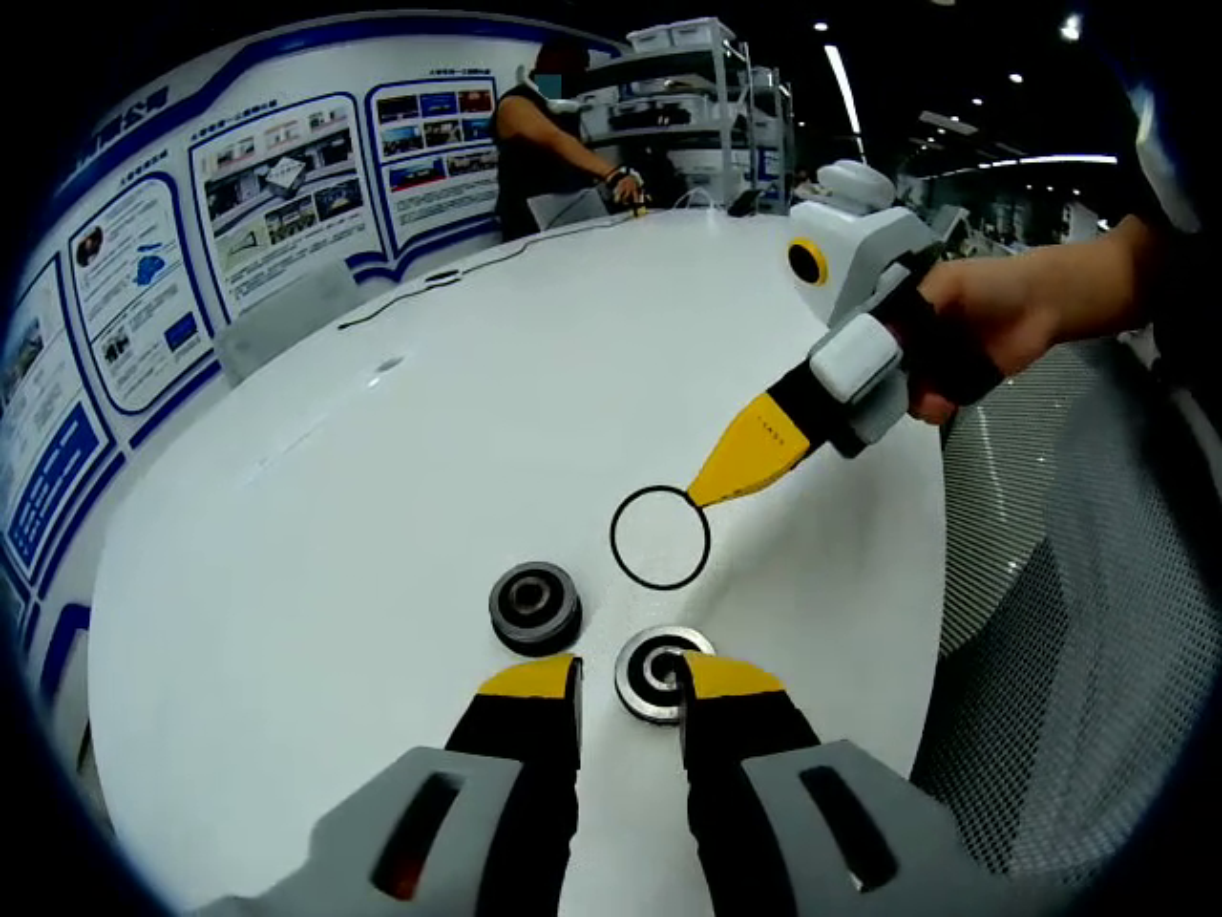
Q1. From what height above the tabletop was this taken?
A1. 176mm

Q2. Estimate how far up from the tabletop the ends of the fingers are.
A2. 55mm

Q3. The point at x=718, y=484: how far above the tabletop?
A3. 69mm

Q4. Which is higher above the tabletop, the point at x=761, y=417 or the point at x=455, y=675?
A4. the point at x=761, y=417

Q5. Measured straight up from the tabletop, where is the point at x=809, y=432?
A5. 89mm

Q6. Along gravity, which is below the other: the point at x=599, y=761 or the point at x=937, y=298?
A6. the point at x=599, y=761

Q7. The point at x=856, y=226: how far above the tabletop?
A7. 156mm

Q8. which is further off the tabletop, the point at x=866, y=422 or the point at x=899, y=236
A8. the point at x=899, y=236

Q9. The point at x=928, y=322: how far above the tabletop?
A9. 126mm

